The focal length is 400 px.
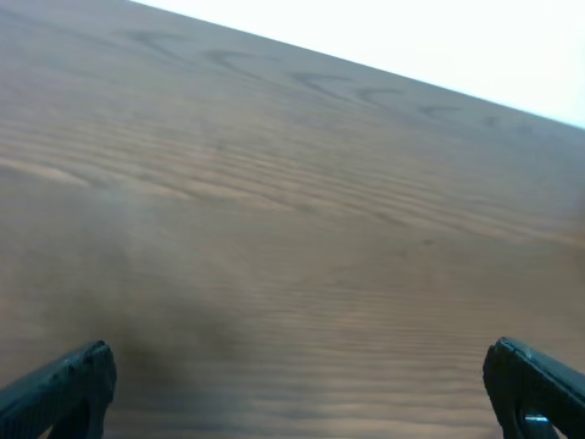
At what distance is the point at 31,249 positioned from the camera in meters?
0.24

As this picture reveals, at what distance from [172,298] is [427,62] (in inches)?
22.98

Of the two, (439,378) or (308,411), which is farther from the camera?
(439,378)

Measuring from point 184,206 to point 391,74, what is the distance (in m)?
0.47

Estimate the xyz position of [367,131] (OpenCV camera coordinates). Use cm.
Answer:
(9.2, -10.8, 48.0)

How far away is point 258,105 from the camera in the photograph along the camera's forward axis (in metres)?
0.44

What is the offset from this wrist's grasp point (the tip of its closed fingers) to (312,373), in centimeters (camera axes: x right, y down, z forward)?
(1.1, 6.2, 15.0)

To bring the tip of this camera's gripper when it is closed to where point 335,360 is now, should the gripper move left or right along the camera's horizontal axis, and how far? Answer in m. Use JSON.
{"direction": "right", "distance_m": 0.027}

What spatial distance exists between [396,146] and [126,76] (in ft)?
1.01

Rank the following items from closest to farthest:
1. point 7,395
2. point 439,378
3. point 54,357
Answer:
point 7,395, point 54,357, point 439,378

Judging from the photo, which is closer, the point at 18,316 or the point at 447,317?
the point at 18,316

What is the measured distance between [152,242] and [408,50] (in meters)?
0.53

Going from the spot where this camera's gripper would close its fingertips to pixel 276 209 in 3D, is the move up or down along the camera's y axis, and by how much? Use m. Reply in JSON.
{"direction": "up", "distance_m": 0.042}

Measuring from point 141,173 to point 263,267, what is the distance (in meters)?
0.12

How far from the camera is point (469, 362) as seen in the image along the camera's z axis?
290 millimetres

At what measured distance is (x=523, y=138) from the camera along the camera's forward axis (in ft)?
2.10

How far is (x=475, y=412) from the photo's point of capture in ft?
0.86

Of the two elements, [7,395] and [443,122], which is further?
[443,122]

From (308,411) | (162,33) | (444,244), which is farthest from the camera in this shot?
(162,33)

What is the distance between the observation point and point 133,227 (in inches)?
10.90

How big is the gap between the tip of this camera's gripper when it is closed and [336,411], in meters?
0.16

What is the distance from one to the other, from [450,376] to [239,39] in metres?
0.48

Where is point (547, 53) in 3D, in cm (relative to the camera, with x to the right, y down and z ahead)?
(43.9, -28.6, 66.3)

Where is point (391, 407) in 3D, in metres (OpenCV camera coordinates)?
(0.063, 0.119, 0.247)

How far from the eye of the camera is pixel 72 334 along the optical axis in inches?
8.53

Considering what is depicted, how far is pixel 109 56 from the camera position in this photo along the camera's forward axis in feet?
1.35

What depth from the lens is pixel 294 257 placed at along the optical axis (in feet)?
1.00
